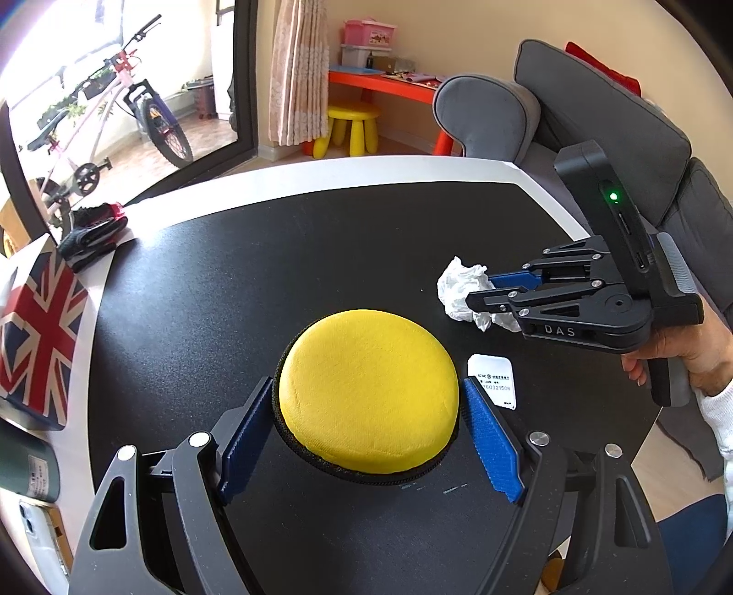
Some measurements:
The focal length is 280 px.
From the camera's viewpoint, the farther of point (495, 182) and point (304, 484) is point (495, 182).
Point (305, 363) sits 10 centimeters from the camera.
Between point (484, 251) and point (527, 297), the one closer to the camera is point (527, 297).
